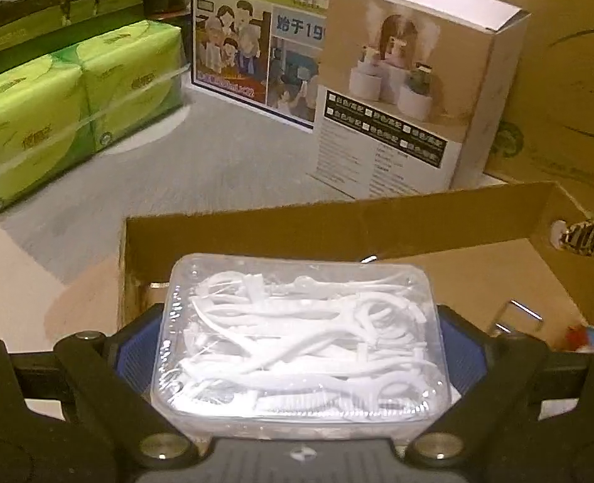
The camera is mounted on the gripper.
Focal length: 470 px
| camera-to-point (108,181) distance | 40.0 cm. |
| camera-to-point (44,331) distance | 27.7 cm. |
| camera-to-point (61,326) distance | 28.3 cm. |
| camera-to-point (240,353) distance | 12.5 cm. |
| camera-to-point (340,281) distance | 14.4 cm. |
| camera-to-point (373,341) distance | 12.8 cm. |
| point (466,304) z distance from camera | 33.0 cm. |
